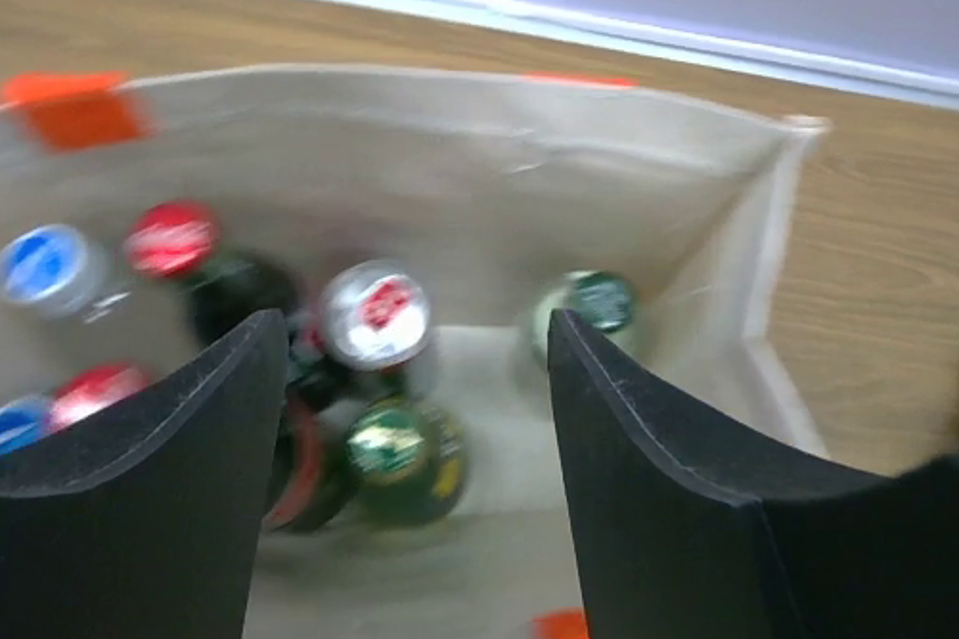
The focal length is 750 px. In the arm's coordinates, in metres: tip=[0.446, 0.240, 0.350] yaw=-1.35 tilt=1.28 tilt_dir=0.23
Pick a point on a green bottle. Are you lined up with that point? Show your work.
Green bottle: at (404, 444)
Going straight down, the gripper lands at: (441, 444)
Offset right in the image ~ -0.012 m
Offset up in the image ~ -0.004 m
Image right, in the arm's axes = (cos(yaw), sin(yaw)) = (cos(-1.35), sin(-1.35)) = (0.219, -0.976)
Image up, in the arm's axes = (-sin(yaw), cos(yaw)) = (0.976, 0.219)
Move = offset right * image right + offset up * image up = -0.012 * (0.219, -0.976) + (-0.004) * (0.976, 0.219) = (-0.007, 0.011) m
Goal = tip + move = (0.446, 0.240) + (-0.007, 0.011) = (0.439, 0.251) m
Length of the move = sqrt((-0.007)**2 + 0.011**2) = 0.013 m
Lined up (within 0.02 m)? 0.013 < 0.02, so yes
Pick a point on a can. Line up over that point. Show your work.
Can: at (106, 385)
Going straight down, the gripper lands at: (441, 444)
Offset right in the image ~ -0.082 m
Offset up in the image ~ -0.001 m
Image right, in the arm's axes = (cos(yaw), sin(yaw)) = (cos(-1.35), sin(-1.35)) = (0.219, -0.976)
Image up, in the arm's axes = (-sin(yaw), cos(yaw)) = (0.976, 0.219)
Move = offset right * image right + offset up * image up = -0.082 * (0.219, -0.976) + (-0.001) * (0.976, 0.219) = (-0.019, 0.080) m
Goal = tip + move = (0.446, 0.240) + (-0.019, 0.080) = (0.427, 0.320) m
Length of the move = sqrt((-0.019)**2 + 0.080**2) = 0.082 m
Already lined up (within 0.02 m)? 0.082 >= 0.02, so no
